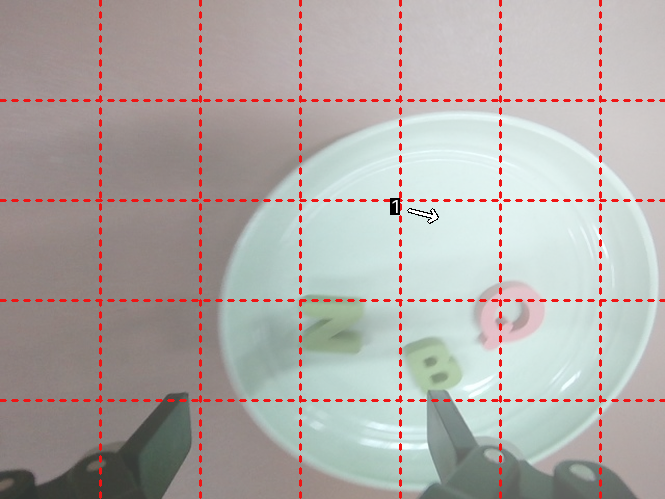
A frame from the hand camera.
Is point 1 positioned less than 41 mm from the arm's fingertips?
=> No.
